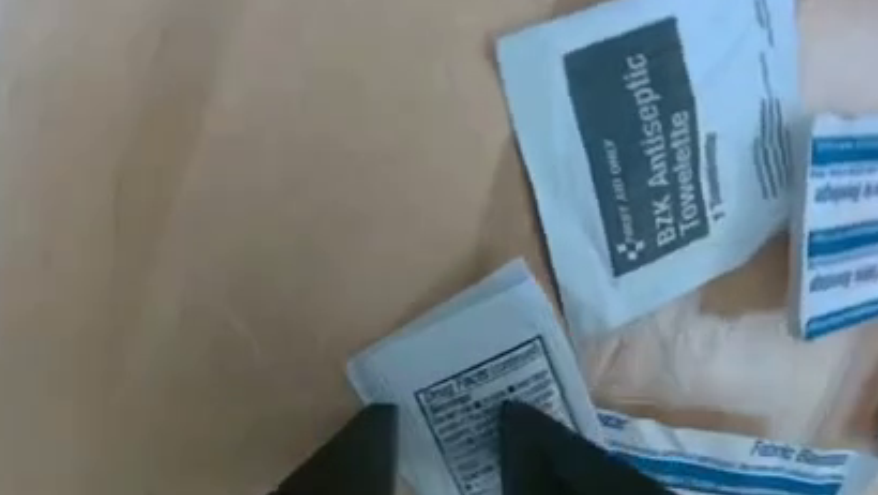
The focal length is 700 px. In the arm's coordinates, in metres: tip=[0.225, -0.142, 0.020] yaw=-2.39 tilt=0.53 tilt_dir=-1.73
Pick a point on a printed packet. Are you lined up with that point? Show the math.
Printed packet: at (472, 416)
Where the gripper would land: (449, 438)
Offset right in the image ≈ 0.003 m
Offset up in the image ≈ 0.004 m
Image right, in the arm's axes = (cos(yaw), sin(yaw)) = (cos(-2.39), sin(-2.39)) = (-0.731, -0.683)
Image up, in the arm's axes = (-sin(yaw), cos(yaw)) = (0.683, -0.731)
Move = offset right × image right + offset up × image up = 0.003 × (-0.731, -0.683) + 0.004 × (0.683, -0.731) = (0.001, -0.005) m
Target = tip + move = (0.225, -0.142) + (0.001, -0.005) = (0.226, -0.147) m
Distance to move = √(0.001² + (-0.005)²) = 0.005 m
Lined up (within 0.02 m)? 0.005 < 0.02, so yes
